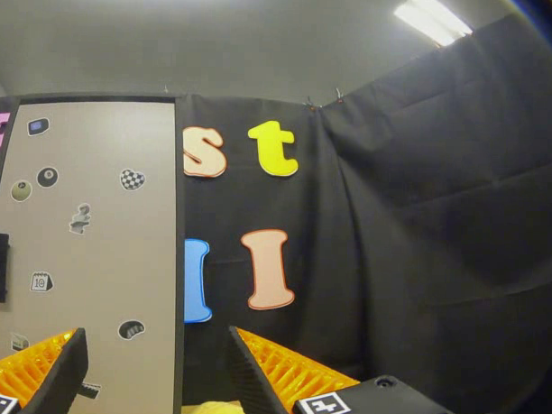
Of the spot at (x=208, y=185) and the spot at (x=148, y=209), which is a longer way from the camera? the spot at (x=208, y=185)
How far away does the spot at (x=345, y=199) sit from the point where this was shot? 105.9 cm
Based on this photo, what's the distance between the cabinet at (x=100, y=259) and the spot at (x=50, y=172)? 21.7 cm
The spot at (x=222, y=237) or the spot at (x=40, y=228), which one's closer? the spot at (x=40, y=228)
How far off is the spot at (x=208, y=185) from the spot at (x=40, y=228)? 72.6 cm
